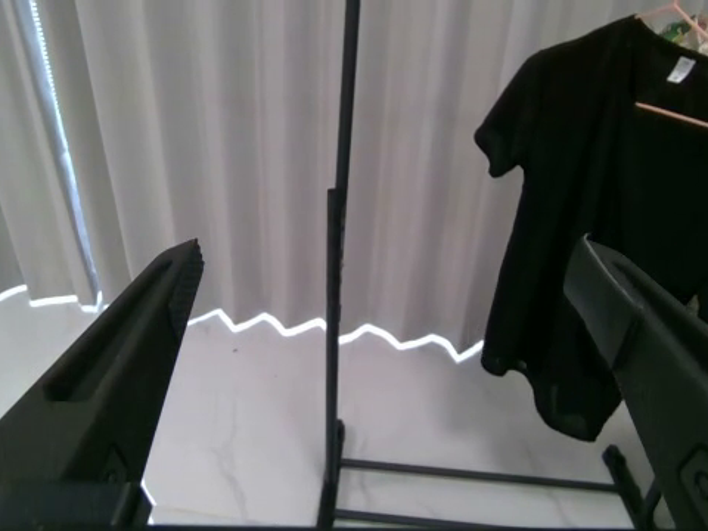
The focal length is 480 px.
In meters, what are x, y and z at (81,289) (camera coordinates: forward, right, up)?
(1.602, -0.930, -0.085)

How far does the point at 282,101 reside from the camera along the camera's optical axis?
1.281 metres

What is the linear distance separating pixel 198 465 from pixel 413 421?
0.571 m

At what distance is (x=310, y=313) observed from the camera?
1.602 m

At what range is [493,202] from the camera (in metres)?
1.378

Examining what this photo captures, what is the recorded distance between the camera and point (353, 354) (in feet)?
5.013

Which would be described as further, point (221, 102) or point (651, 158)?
point (221, 102)

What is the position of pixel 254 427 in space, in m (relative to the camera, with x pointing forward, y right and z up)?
(1.247, -0.262, -0.429)

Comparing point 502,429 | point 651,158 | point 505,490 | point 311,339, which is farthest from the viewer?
point 311,339

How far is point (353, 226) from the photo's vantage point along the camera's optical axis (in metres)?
1.449

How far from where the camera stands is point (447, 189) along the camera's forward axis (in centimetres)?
138.5

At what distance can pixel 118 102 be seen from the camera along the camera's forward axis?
1.303 meters

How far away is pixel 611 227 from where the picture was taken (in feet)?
2.475

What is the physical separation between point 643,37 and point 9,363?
169.1 centimetres

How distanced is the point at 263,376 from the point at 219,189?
57.3 centimetres

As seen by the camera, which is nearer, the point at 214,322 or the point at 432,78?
the point at 432,78

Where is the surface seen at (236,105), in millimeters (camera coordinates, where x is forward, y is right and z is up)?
(1297, -320, 436)

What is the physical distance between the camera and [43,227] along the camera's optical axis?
59.63 inches

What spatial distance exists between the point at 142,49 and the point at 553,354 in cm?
123.1

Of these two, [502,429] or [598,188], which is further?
[502,429]

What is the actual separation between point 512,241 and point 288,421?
2.503ft

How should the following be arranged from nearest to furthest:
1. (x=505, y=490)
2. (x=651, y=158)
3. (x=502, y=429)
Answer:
(x=651, y=158) → (x=505, y=490) → (x=502, y=429)

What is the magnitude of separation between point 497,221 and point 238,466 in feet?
3.181
